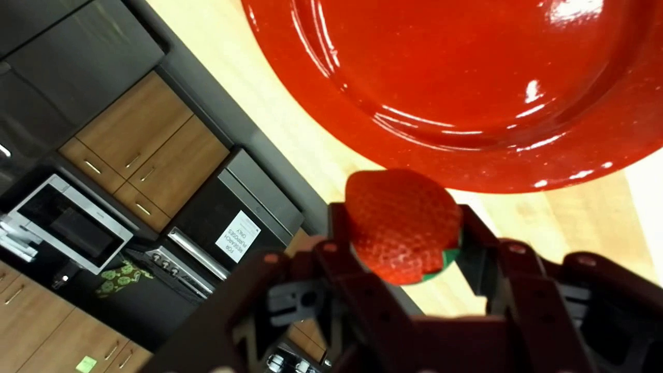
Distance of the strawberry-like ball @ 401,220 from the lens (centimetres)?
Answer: Somewhere near 14.1 cm.
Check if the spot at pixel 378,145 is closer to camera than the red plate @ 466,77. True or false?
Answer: False
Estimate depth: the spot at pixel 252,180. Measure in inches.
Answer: It's 106.2 in away.
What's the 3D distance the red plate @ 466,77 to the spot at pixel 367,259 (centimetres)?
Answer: The distance is about 15.5 cm.
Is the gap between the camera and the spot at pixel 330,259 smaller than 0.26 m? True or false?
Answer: True
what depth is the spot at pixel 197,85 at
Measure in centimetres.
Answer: Its depth is about 237.7 cm.
